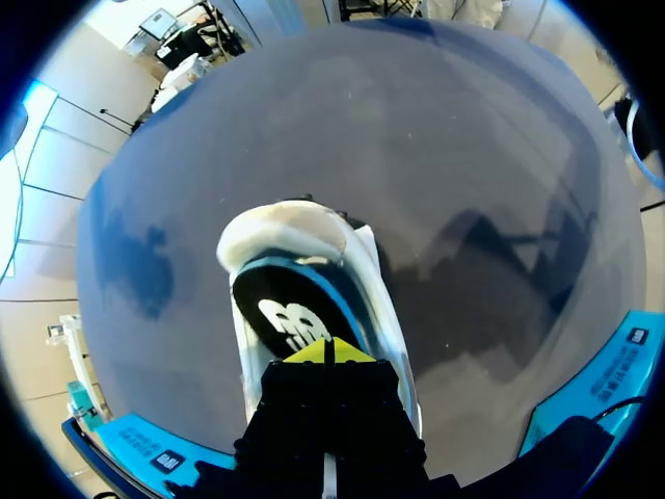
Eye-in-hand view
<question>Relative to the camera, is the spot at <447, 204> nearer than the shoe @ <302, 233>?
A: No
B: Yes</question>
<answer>A</answer>
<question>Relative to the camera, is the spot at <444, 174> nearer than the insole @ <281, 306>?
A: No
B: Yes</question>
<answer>A</answer>
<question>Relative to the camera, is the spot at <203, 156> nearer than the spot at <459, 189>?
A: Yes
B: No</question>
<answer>B</answer>
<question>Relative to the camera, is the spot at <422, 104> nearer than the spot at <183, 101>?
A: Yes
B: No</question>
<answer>A</answer>
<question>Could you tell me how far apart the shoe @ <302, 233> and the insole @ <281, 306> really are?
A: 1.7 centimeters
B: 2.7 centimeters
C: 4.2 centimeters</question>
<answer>C</answer>
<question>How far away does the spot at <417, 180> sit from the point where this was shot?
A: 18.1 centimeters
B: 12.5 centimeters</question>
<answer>A</answer>
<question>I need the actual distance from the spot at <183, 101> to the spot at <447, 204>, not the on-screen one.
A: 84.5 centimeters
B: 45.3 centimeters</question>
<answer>B</answer>
